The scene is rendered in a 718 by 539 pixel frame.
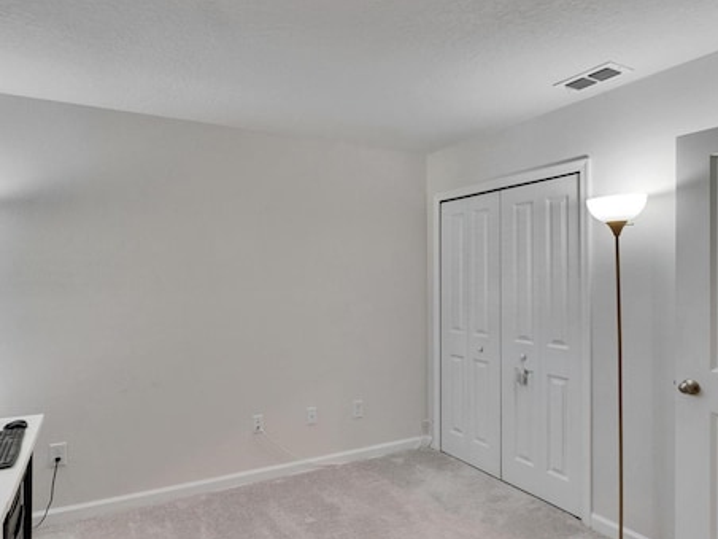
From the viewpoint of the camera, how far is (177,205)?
3047 millimetres

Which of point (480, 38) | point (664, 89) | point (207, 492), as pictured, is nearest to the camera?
point (480, 38)

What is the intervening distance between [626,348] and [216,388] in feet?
7.87

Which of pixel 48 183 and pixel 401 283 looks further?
pixel 401 283

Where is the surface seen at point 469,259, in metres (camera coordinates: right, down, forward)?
(0.80, -0.07, 3.72)

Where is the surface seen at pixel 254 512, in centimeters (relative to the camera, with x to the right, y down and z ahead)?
(-62, 144, 283)

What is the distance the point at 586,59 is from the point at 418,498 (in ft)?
8.47

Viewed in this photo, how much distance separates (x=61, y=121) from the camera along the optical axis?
2.71 metres

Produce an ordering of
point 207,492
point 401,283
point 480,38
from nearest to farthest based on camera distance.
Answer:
point 480,38 → point 207,492 → point 401,283

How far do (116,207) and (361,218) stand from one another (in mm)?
1729

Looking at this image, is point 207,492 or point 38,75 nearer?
point 38,75

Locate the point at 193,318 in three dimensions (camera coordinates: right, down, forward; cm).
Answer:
(-107, 32, 308)

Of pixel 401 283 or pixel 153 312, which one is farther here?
pixel 401 283

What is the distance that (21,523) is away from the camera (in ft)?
6.30

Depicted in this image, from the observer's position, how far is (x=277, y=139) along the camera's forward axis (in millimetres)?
3420

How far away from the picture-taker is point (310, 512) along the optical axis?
112 inches

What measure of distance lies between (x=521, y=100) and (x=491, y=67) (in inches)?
21.2

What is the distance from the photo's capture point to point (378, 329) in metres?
3.85

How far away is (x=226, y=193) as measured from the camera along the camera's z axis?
3.22 metres

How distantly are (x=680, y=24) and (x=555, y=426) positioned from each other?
84.7 inches

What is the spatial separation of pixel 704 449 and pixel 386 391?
2079 mm

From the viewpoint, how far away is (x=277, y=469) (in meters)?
3.35

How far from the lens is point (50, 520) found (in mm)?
2586
